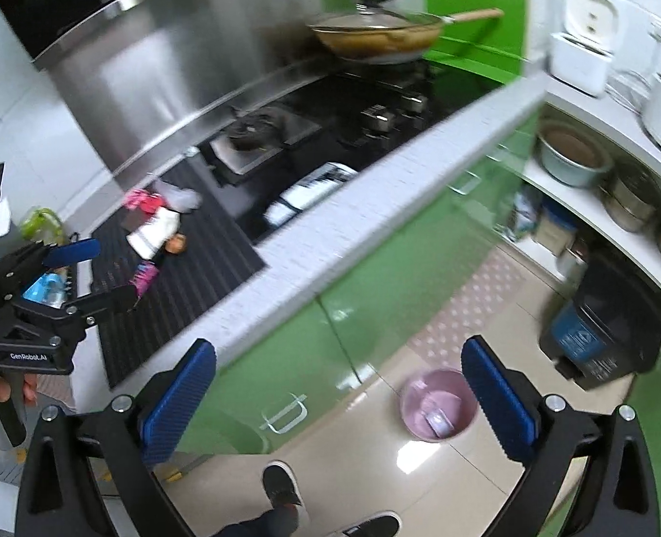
Q: Is it the case that pixel 242,415 is closer to the camera than pixel 540,304? (yes/no)
A: yes
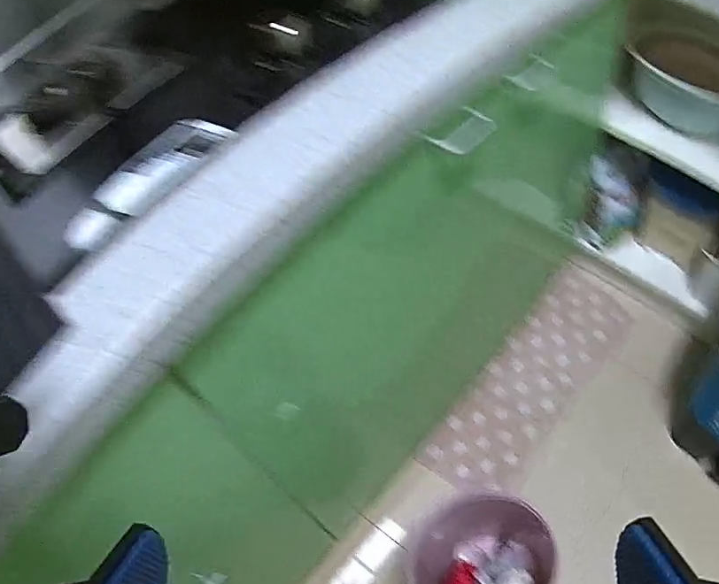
Q: Is it the case that pixel 423,177 is closer to the camera than pixel 46,416? (yes/no)
A: no
